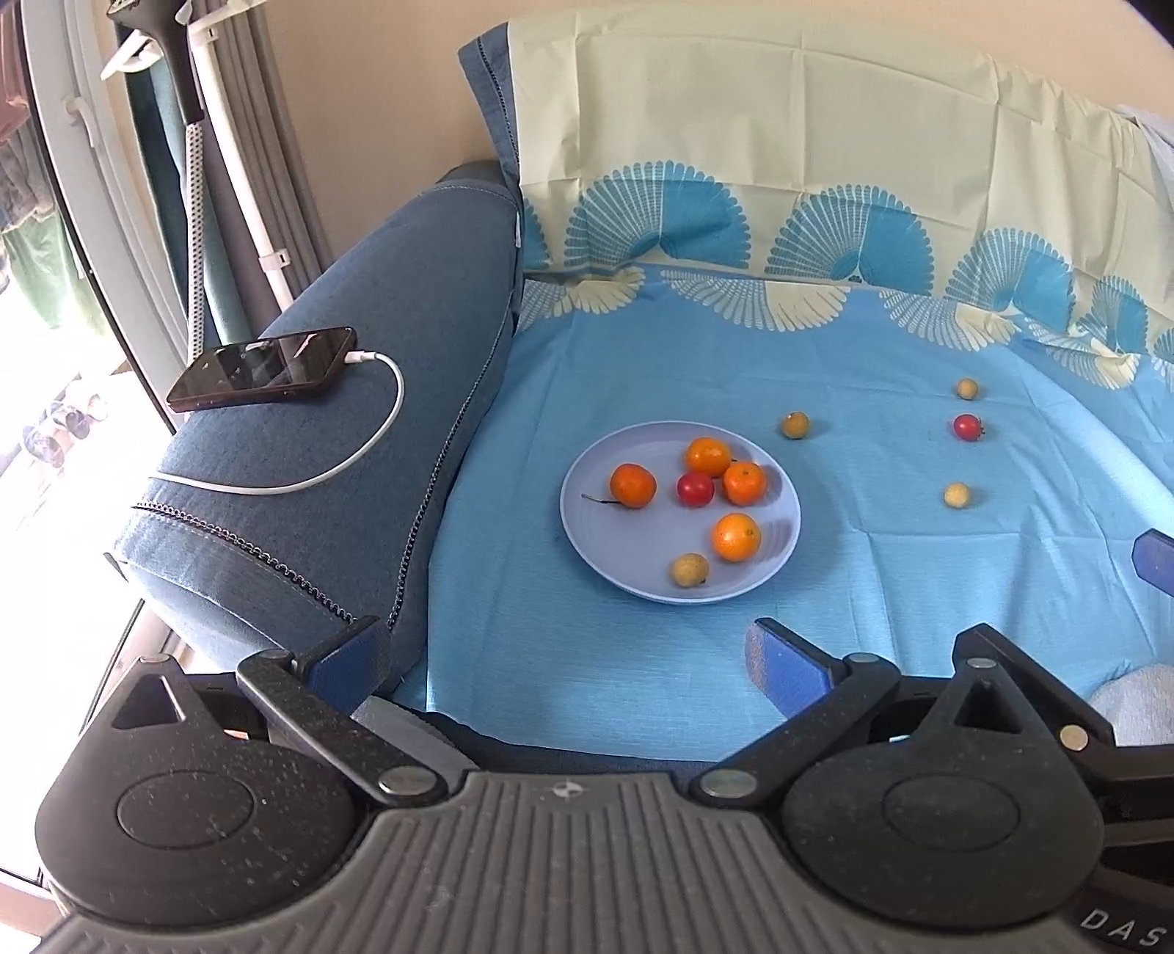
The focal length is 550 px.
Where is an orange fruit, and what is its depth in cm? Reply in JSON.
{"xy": [735, 534], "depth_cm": 38.8}
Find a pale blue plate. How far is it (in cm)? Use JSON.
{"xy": [633, 548], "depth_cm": 42.0}
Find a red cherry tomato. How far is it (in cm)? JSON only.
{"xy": [695, 488], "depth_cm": 43.5}
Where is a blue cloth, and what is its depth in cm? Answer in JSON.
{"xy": [540, 654], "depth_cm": 36.6}
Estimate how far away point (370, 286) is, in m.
0.46
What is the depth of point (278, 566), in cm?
27.5
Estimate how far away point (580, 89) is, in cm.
57.0
